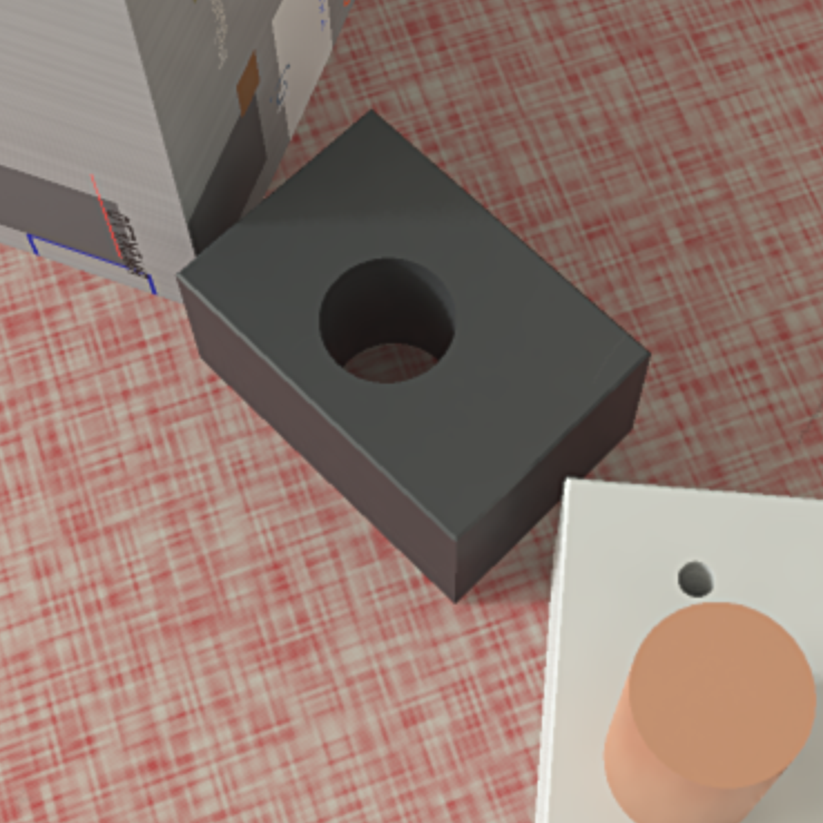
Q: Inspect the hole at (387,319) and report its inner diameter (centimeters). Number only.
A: 2.1
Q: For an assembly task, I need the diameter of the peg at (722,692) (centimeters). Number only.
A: 2.2
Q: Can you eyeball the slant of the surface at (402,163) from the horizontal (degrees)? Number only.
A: 0
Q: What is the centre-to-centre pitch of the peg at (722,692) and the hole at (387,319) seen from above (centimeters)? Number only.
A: 8.0
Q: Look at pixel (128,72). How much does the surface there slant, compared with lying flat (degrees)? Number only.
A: 90
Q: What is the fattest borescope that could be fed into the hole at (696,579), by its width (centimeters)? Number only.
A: 0.5
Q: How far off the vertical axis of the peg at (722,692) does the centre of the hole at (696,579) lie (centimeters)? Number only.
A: 2.6
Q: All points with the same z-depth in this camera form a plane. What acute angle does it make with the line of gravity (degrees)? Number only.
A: 68
